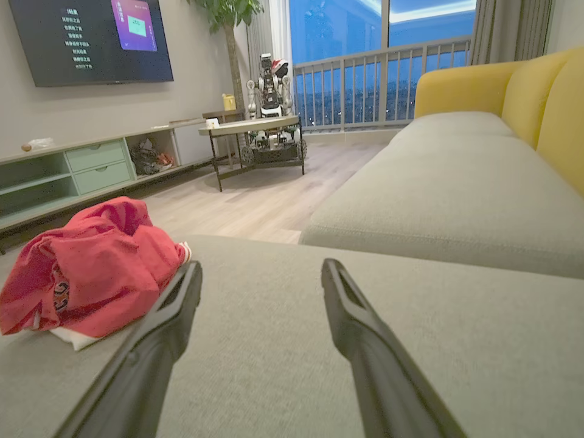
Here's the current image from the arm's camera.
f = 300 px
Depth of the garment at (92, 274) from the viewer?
1.0 ft.
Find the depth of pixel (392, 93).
10.3 ft.
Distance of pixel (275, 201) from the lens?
6.0 ft.
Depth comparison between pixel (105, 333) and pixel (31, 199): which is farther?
Pixel (31, 199).
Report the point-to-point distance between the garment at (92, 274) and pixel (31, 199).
6.7 ft.
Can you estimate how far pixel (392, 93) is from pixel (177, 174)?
7.5 ft.
